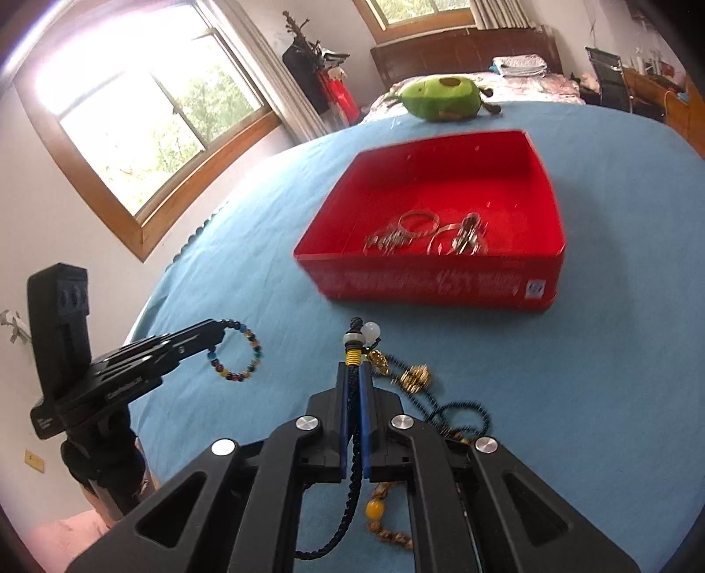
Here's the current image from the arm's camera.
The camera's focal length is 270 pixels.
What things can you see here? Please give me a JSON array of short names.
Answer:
["red box", "silvery rings and trinkets", "beaded bracelet", "dark braided cord", "gold charms", "brown beads", "blue-covered surface", "black grippers", "green plush-looking object", "bed", "chair", "desk", "windows", "curtains"]
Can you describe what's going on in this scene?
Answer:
A black gripper in the foreground holds a dark braided cord with beads and gold charms above a blue-covered surface, while a second gripper at the left holds a colorful beaded bracelet. An open red box with silvery metal rings and trinkets inside sits on the surface. Behind it are a green plush-looking object, a bed, a desk with a chair, and bright windows.
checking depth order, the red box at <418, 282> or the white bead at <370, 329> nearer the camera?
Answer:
I'd say the white bead.
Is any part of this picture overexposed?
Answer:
Yes, the window at upper left.
